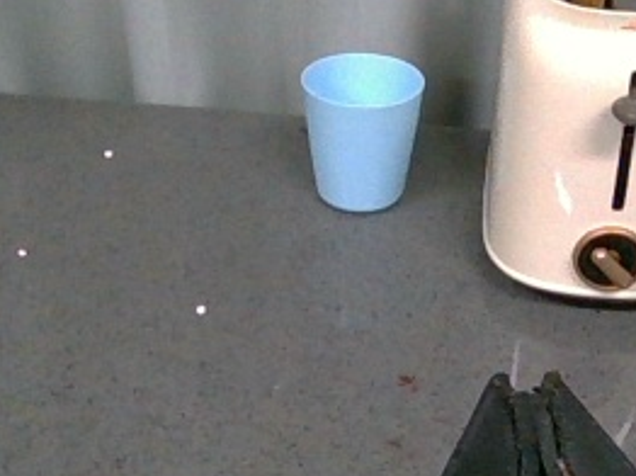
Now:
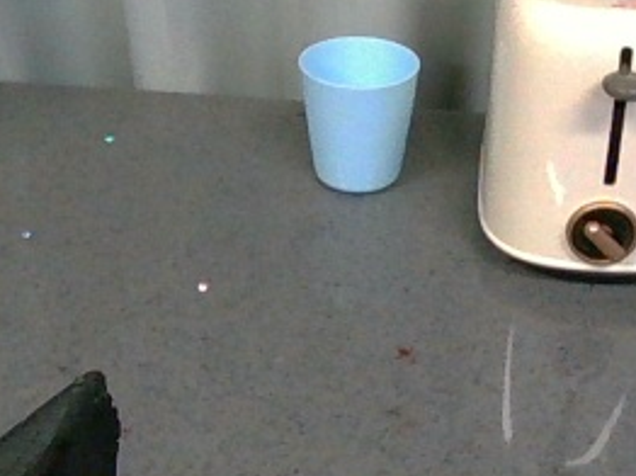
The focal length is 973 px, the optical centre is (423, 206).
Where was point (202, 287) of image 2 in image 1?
[200, 310]
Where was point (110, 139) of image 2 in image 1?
[109, 154]
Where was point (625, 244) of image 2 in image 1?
[632, 270]
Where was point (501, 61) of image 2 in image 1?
[507, 83]
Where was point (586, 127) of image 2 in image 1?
[594, 152]
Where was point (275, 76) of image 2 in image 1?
[277, 90]
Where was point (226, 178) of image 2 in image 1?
[226, 195]
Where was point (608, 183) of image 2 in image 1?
[616, 209]
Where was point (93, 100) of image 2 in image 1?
[92, 113]
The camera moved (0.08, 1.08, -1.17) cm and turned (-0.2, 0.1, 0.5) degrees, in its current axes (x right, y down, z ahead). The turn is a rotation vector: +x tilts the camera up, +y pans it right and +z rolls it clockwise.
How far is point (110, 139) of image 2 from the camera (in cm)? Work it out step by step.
Match in image 1: (109, 154)
Lens distortion: small
With the camera's turn undone = (109, 154) rotated by (0.2, -0.1, -0.5) degrees = (107, 153)
Disparity in y = 153 − 139 = 14 px
Pixels from centre = 153 − 206 = -53 px
Depth = (focal length × move down − pixels from centre × move ahead) / disparity = (973 × 1.08 − (-53) × (-1.17)) / 14 = (1050.84 − 62.01) / 14 = 988.83 / 14 = 70.6 cm
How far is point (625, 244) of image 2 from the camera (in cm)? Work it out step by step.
Match in image 1: (632, 270)
Lens distortion: small
With the camera's turn undone = (632, 270) rotated by (0.2, -0.1, -0.5) degrees = (631, 265)
Disparity in y = 265 − 244 = 21 px
Pixels from centre = 265 − 206 = 59 px
Depth = (focal length × move down − pixels from centre × move ahead) / disparity = (973 × 1.08 − 59 × (-1.17)) / 21 = (1050.84 − (-69.03)) / 21 = 1119.87 / 21 = 53.3 cm
